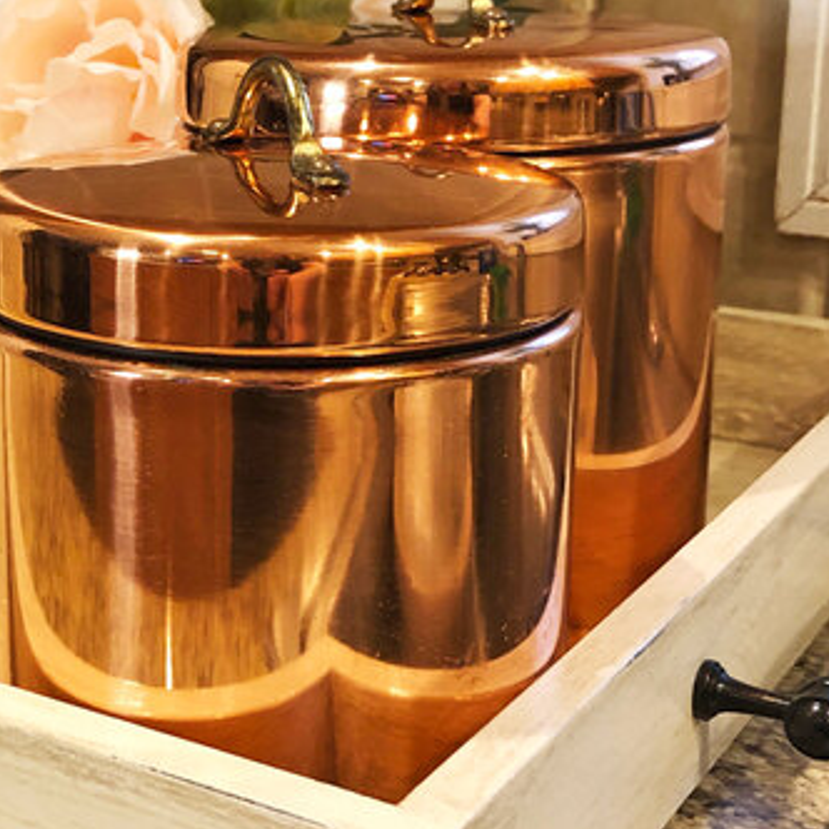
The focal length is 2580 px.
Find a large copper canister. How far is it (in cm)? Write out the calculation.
Location: (280, 440)
Edge pixels: (191, 151), (395, 795)
Apparent size = √((395 − 191)² + (795 − 151)²) = 676 px
Real size ≈ 17.0 cm
Depth = focal length × real size / apparent size = 2580 × 17.0 / 676 = 64.9 cm
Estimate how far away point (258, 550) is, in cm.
64.2
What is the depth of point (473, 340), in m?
0.646
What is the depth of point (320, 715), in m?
0.653
